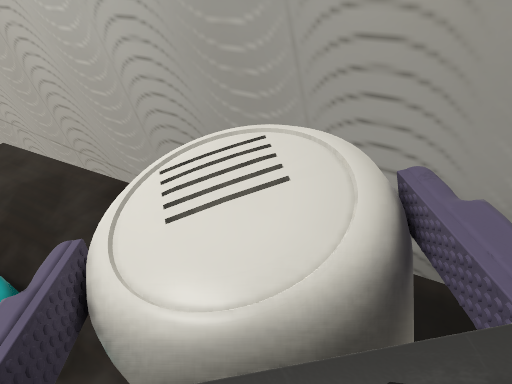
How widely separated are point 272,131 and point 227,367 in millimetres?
86

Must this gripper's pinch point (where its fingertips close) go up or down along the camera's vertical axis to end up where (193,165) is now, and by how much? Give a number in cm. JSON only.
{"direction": "up", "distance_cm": 2.2}

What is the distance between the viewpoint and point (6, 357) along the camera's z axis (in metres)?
0.102

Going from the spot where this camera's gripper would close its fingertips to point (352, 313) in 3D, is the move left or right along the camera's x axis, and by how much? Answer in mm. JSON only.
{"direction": "right", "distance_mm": 28}

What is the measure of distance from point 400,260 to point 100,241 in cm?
8.9

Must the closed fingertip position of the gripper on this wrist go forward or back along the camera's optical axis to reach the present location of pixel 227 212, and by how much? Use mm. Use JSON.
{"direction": "back", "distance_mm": 24}

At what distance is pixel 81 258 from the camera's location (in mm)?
147

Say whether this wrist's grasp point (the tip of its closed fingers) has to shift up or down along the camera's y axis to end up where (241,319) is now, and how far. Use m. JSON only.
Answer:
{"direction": "down", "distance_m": 0.017}

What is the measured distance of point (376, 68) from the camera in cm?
33.1

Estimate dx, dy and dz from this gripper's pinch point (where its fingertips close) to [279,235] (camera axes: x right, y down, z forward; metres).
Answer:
(0.011, -0.001, -0.035)

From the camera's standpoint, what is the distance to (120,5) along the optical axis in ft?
1.558

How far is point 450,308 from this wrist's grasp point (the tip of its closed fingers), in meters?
0.150

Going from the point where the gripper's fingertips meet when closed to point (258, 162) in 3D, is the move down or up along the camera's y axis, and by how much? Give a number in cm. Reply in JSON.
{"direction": "up", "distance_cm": 2.3}

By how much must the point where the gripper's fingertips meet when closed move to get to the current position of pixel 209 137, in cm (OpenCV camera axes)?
(-1.3, -3.4, 1.2)

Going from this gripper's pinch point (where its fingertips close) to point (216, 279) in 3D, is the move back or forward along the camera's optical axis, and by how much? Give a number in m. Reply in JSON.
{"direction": "back", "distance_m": 0.040}

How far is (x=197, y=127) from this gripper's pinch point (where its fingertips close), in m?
0.406

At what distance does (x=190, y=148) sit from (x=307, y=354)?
8.9cm

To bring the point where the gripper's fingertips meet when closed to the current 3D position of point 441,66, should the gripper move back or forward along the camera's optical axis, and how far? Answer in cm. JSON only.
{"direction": "forward", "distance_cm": 14.6}

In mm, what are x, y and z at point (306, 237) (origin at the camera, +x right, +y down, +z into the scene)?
(13, 12, 116)

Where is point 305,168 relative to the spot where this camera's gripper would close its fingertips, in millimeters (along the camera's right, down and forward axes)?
(20, -20, -16)
